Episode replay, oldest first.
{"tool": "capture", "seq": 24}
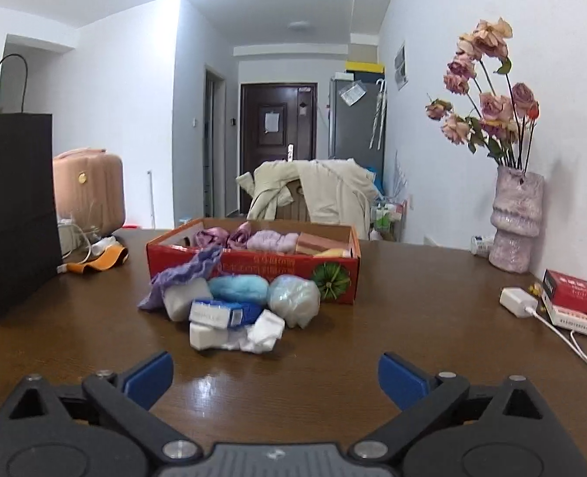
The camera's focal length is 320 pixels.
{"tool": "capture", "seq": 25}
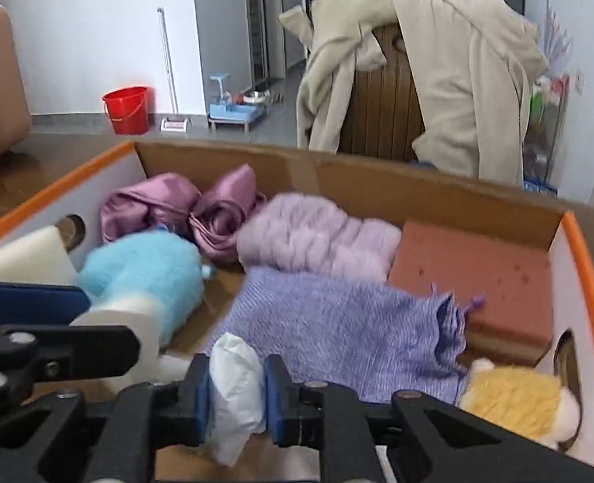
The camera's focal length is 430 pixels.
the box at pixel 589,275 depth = 177 mm
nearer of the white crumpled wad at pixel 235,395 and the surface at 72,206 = The white crumpled wad at pixel 235,395
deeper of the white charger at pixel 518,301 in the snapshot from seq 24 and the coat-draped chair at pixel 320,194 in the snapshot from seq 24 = The coat-draped chair
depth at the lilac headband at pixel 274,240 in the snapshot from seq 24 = 626 mm
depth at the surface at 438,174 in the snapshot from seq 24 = 1440 mm
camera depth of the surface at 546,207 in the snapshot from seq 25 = 235 mm
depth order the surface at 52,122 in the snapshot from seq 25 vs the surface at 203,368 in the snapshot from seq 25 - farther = The surface at 52,122 in the snapshot from seq 25
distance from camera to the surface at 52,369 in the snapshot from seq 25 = 104 mm
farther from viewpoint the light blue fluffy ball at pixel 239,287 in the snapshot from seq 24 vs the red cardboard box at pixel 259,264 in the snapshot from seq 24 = The red cardboard box
